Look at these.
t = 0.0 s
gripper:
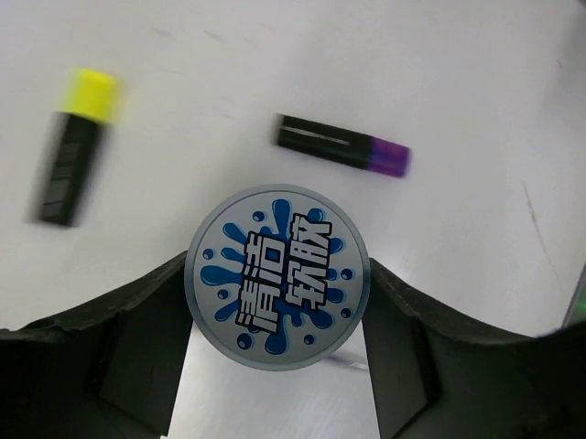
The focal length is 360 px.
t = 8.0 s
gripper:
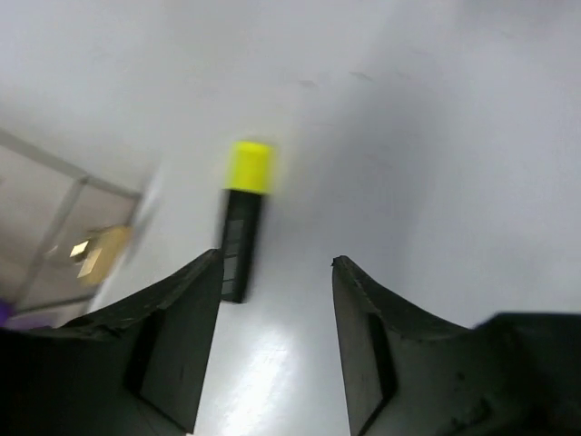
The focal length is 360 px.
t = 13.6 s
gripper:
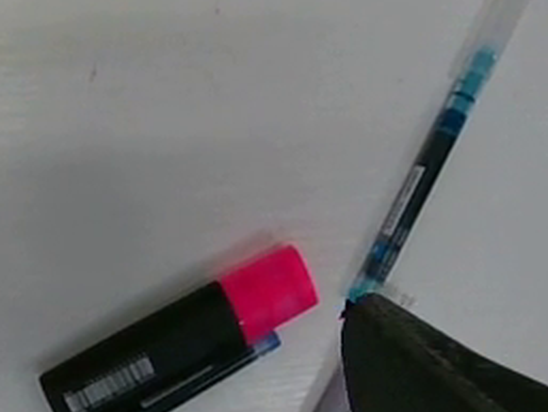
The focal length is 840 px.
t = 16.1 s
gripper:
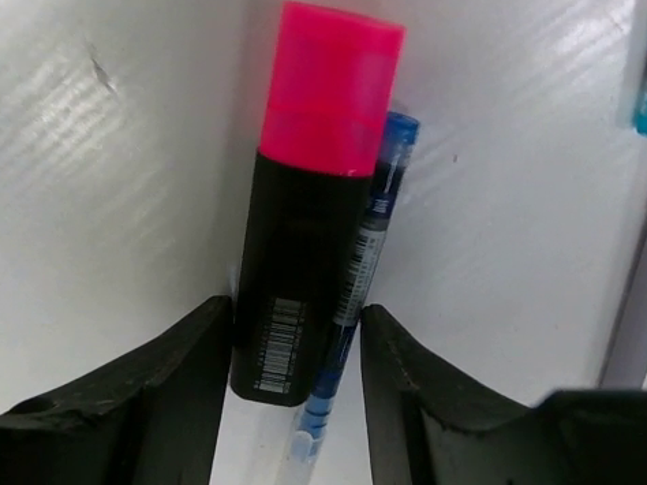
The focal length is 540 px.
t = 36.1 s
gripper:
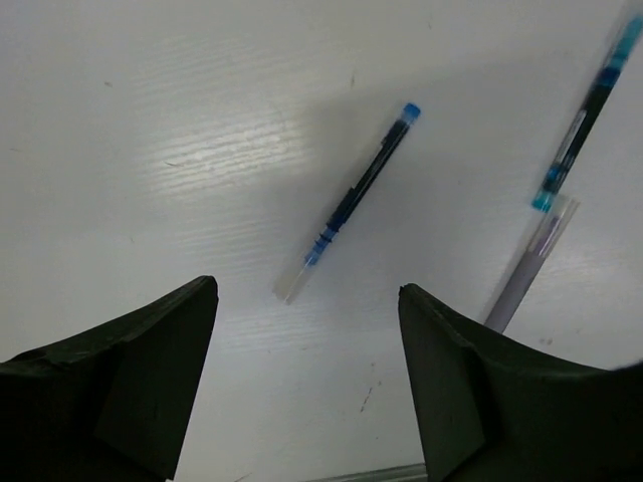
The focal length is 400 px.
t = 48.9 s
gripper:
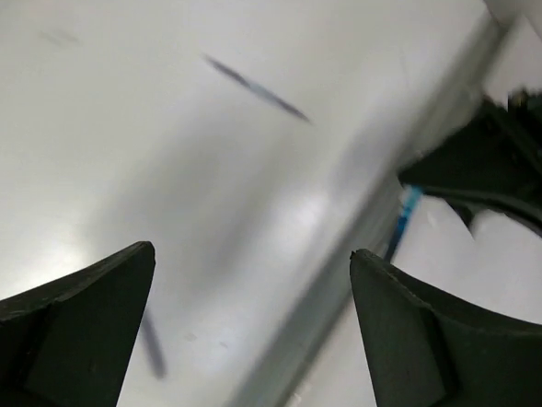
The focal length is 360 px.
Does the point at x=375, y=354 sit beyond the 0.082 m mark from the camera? Yes.
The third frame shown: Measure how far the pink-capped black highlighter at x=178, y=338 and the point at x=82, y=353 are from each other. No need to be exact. The Euclidean distance from the pink-capped black highlighter at x=178, y=338 to the point at x=82, y=353 measures 0.03 m.
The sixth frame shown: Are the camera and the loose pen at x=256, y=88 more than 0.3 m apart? Yes.
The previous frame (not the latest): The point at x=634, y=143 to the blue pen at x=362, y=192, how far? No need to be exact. Measured point to point, the point at x=634, y=143 and the blue pen at x=362, y=192 are 0.16 m apart.
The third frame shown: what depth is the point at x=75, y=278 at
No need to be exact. The distance from the camera to the point at x=75, y=278 is 0.29 m.
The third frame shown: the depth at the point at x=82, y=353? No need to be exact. The photo places the point at x=82, y=353 at a depth of 0.29 m.
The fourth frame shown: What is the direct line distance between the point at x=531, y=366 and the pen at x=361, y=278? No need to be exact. The 3D distance between the point at x=531, y=366 and the pen at x=361, y=278 comes to 0.08 m.
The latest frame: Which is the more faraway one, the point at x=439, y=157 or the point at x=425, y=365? Out of the point at x=439, y=157 and the point at x=425, y=365, the one further from the camera is the point at x=439, y=157.
